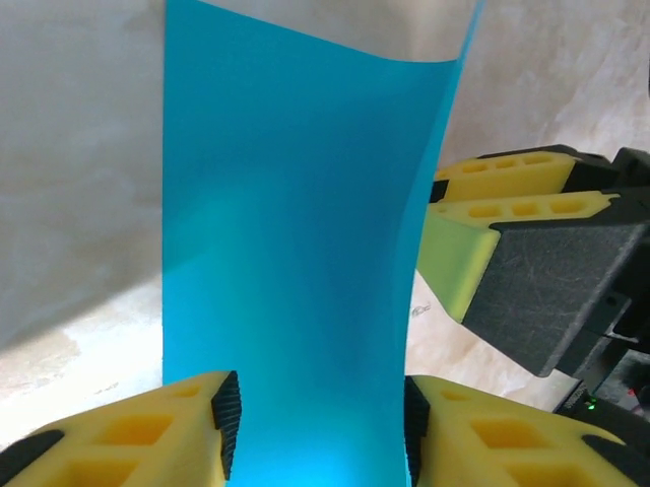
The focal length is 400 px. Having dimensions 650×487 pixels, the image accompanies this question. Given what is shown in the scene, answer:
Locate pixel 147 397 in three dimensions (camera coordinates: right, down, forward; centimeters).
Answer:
(-3.3, 2.9, 7.6)

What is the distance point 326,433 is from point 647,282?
0.13 meters

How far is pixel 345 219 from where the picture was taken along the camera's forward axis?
153 millimetres

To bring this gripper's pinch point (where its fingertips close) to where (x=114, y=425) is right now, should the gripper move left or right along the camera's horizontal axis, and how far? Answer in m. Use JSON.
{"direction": "left", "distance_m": 0.037}

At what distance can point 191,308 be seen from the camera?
124 millimetres

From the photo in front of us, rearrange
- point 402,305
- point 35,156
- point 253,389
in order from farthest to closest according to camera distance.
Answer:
point 402,305, point 253,389, point 35,156

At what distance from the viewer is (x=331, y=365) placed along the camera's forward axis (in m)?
0.17

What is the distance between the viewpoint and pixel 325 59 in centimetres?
13.1

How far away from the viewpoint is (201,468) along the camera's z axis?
0.240 feet

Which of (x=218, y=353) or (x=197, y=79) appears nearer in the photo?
(x=197, y=79)

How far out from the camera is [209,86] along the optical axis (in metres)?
0.11

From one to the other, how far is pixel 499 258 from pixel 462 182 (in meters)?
0.05

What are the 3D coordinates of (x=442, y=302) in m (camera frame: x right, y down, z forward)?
(0.042, 0.019, 0.134)

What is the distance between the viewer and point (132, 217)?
0.11m

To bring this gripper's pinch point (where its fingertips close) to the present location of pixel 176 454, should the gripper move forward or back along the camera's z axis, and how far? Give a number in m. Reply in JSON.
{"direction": "back", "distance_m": 0.033}

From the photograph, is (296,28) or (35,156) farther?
(296,28)

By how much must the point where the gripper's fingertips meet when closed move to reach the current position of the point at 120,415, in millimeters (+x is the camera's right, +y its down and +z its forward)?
(-36, -4, -23)

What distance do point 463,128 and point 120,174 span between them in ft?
0.49

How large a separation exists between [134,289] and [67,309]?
17 millimetres

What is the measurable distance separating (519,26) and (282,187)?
0.495 ft

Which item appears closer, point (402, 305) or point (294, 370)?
point (294, 370)

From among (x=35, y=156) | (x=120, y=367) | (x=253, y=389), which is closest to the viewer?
(x=35, y=156)

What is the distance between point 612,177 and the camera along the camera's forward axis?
5.72 inches

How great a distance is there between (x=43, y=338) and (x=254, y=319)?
0.201 ft

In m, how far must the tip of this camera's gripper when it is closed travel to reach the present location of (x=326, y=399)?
0.08

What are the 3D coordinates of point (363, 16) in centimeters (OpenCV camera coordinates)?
(1.5, -7.9, 13.6)

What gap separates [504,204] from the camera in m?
0.13
